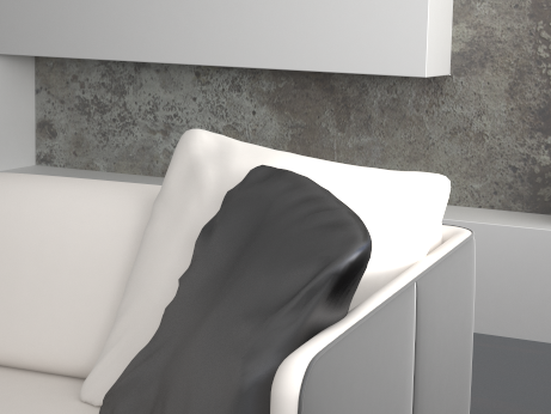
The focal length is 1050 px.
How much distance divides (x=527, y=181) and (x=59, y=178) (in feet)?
6.61

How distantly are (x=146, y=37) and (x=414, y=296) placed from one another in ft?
8.63

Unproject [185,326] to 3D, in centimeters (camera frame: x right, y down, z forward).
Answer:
(-14, 18, 165)

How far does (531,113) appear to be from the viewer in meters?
3.69

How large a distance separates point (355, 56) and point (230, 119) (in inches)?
29.9

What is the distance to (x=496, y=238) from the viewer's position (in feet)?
11.6

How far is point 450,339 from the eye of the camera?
183 cm

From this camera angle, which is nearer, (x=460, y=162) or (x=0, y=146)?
(x=460, y=162)

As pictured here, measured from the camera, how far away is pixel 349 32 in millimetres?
3658

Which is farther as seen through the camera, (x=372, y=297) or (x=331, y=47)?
(x=331, y=47)

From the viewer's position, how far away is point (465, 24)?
375 centimetres

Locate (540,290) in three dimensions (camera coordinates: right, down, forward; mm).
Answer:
(892, 281, 3488)

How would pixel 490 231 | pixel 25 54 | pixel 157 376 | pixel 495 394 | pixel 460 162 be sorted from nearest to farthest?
1. pixel 157 376
2. pixel 495 394
3. pixel 490 231
4. pixel 460 162
5. pixel 25 54

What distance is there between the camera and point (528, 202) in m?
3.74

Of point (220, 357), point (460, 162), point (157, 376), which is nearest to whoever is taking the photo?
point (220, 357)

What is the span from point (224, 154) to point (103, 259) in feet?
1.04

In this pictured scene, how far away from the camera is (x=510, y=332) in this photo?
3557 millimetres

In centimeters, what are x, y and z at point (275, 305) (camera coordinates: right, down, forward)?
(0, 13, 141)

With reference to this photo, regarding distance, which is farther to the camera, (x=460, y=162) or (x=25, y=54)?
(x=25, y=54)

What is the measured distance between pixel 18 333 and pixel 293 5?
6.53 ft

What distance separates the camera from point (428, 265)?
1.71m

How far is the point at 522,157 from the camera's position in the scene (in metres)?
3.73

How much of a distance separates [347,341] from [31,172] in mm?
3324
